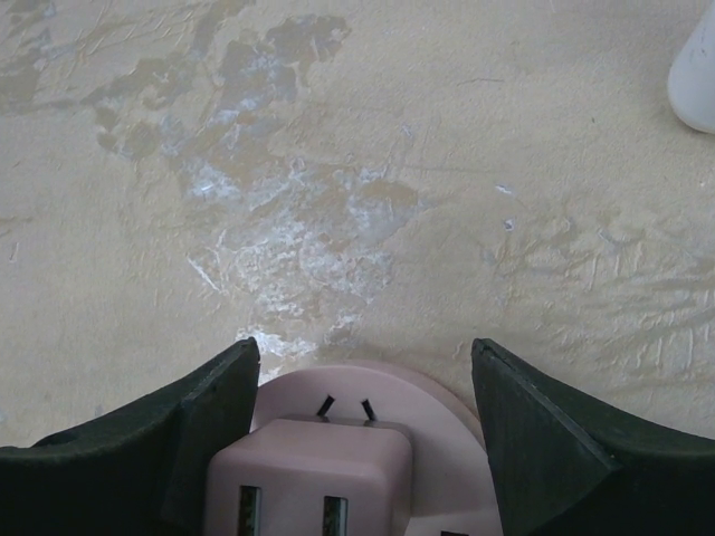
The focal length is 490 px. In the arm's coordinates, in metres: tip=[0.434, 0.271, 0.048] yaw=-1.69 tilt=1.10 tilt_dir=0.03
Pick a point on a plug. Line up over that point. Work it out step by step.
Plug: pixel (312, 477)
Going straight down, the gripper lands at: (365, 360)
Error right in the image ≈ 0.002 m
Error up in the image ≈ -0.027 m
Image right, in the arm's axes = (cos(yaw), sin(yaw)) = (cos(-1.69), sin(-1.69)) = (-0.119, -0.993)
Image up, in the arm's axes = (-sin(yaw), cos(yaw)) = (0.993, -0.119)
Move = error right × image right + error up × image up = 0.002 × (-0.119, -0.993) + (-0.027) × (0.993, -0.119) = (-0.027, 0.001) m
New position = tip + move = (0.434, 0.271) + (-0.027, 0.001) = (0.407, 0.272) m
Length of the move = √((-0.027)² + 0.001²) = 0.027 m
Lined up already (within 0.02 m)? 0.027 ≥ 0.02, so no
